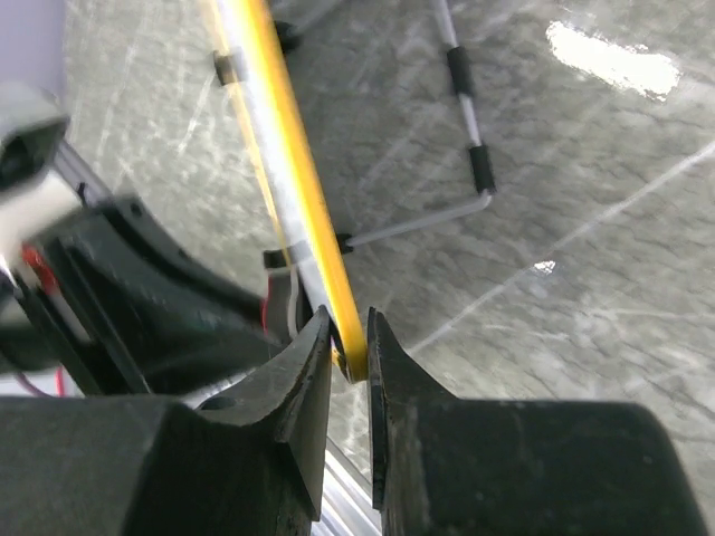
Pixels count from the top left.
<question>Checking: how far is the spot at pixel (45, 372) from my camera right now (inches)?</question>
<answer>8.1 in</answer>
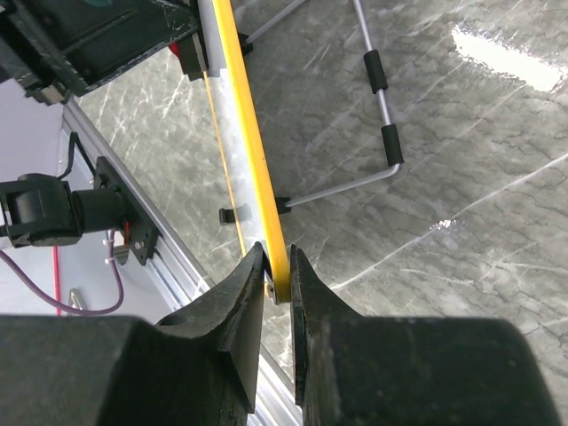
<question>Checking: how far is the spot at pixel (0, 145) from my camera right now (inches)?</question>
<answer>25.0 in</answer>
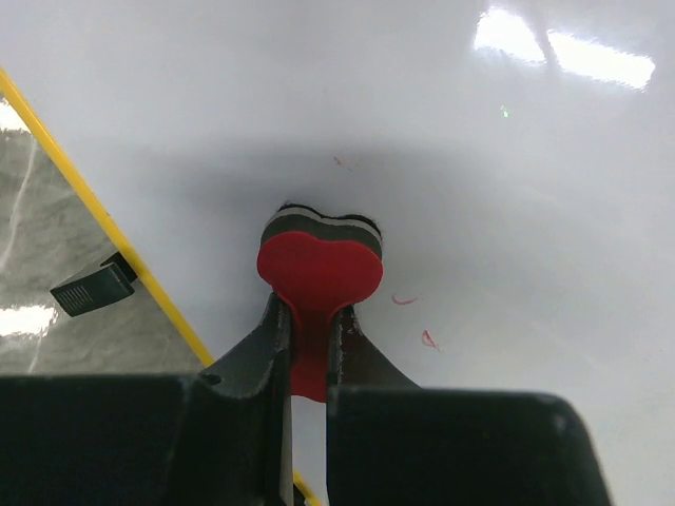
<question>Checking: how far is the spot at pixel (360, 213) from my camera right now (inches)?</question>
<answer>5.6 in</answer>
